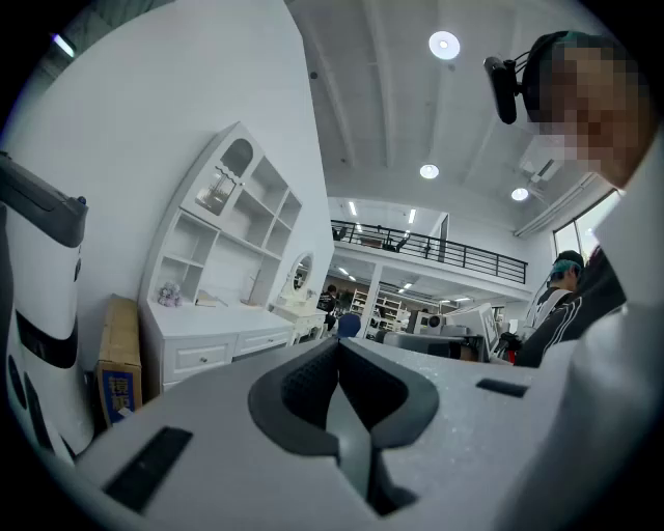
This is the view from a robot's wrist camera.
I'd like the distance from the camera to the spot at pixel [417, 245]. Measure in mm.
It's roughly 5072 millimeters from the lens.
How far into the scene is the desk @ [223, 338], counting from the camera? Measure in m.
That's 0.640 meters.
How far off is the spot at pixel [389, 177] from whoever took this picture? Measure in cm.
Estimated at 495.7 centimeters.
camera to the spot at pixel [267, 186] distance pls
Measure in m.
Somewhere near 1.335 meters.
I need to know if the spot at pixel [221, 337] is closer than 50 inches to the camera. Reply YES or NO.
YES.
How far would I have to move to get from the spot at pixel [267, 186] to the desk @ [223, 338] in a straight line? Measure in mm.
Straight line: 1316 millimeters.
